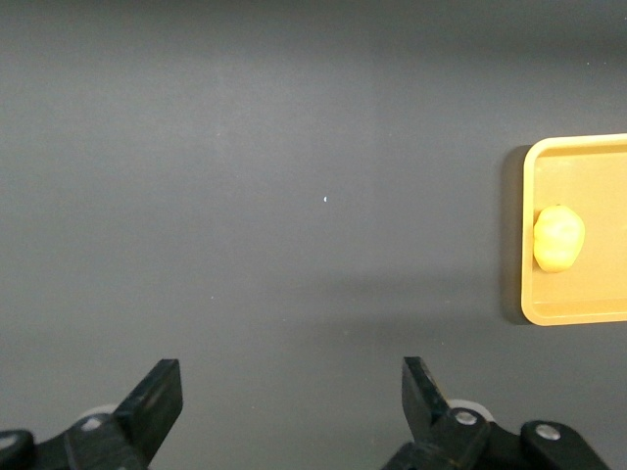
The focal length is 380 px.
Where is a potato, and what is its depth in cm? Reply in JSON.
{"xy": [558, 238], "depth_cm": 48.9}
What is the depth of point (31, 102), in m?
0.52
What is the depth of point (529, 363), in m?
0.58
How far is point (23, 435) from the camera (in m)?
0.10
